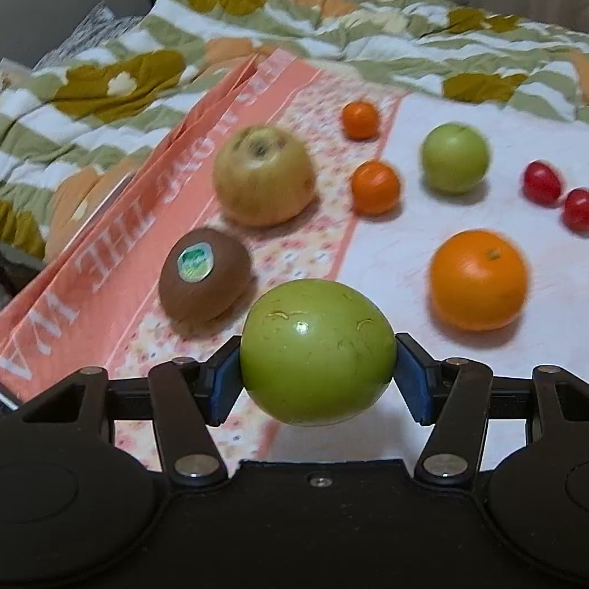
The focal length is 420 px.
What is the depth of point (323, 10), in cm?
100.5
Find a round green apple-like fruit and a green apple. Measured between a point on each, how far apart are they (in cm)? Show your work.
Round green apple-like fruit: at (316, 345), depth ≈ 12.1 cm
Green apple: at (454, 149), depth ≈ 27.6 cm
Gap in the image plane ≈ 13.4 cm
Depth gap = 27.6 - 12.1 = 15.5 cm
Distance = √(gap in the image plane² + depth gap²) = √(13.4² + 15.5²) = 20.5 cm
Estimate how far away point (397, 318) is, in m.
0.237
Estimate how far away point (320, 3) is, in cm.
102.4
